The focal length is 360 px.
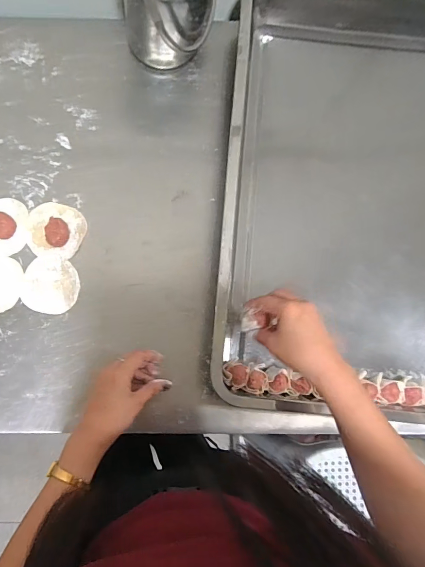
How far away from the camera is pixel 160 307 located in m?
0.52

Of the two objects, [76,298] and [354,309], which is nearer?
[76,298]

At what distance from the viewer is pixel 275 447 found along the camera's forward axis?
94.2cm

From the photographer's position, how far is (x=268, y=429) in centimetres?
52.0

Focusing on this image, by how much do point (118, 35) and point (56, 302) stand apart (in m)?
0.41

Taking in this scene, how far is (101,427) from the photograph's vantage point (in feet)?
1.23

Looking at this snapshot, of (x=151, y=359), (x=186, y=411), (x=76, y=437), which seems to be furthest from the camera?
(x=186, y=411)

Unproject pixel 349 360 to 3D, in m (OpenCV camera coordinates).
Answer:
(0.190, 0.118, 0.566)

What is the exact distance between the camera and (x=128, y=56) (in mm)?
585

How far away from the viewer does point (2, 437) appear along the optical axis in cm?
104.8

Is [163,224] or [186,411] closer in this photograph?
[186,411]

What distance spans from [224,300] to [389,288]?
265 mm

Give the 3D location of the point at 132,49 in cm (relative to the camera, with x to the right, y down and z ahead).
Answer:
(-12.8, -33.5, 58.6)

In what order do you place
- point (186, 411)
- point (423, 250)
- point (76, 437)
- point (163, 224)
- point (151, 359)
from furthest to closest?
1. point (423, 250)
2. point (163, 224)
3. point (186, 411)
4. point (151, 359)
5. point (76, 437)

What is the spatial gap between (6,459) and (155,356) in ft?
3.23

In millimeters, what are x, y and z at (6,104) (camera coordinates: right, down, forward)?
(-303, -255, 527)

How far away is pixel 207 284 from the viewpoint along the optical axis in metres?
0.55

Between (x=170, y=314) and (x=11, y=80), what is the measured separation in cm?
41.2

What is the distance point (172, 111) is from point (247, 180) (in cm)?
15.1

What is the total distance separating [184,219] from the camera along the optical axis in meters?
0.56

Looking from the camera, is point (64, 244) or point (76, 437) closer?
point (76, 437)

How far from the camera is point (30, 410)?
43.7 centimetres

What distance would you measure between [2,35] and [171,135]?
29.6 centimetres
